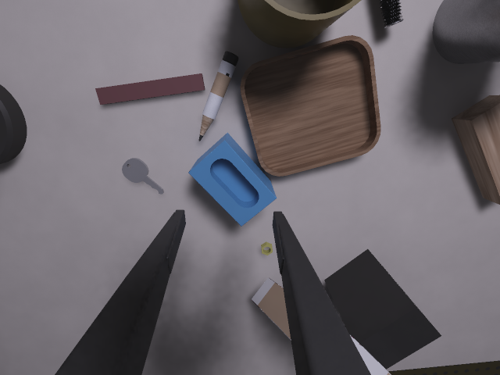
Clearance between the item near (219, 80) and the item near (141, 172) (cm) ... 6.3
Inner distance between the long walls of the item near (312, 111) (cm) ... 10.3
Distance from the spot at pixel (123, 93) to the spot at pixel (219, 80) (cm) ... 9.3
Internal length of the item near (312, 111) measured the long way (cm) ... 11.6
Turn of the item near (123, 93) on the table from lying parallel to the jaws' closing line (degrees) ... 9
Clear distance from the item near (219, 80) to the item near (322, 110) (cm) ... 0.9
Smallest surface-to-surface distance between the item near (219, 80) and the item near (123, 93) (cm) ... 0.6
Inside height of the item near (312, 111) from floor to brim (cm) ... 1.4
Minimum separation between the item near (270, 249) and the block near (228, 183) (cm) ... 5.6
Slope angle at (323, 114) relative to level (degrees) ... 0
